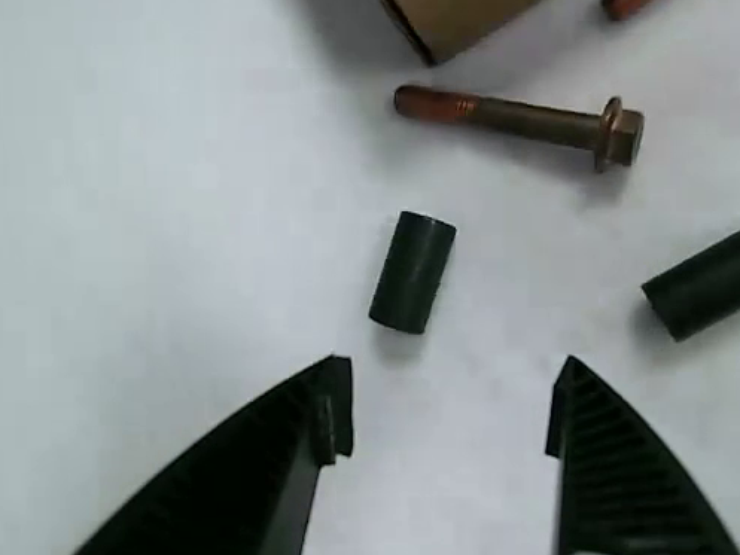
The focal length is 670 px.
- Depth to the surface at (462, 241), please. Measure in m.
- around 0.209 m
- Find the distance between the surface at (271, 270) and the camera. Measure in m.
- around 0.231 m
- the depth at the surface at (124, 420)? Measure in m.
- around 0.245 m
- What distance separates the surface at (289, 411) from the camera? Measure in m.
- around 0.116 m
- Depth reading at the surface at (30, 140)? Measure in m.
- around 0.275 m
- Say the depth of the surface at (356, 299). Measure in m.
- around 0.219 m
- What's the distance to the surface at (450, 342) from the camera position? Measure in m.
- around 0.206 m
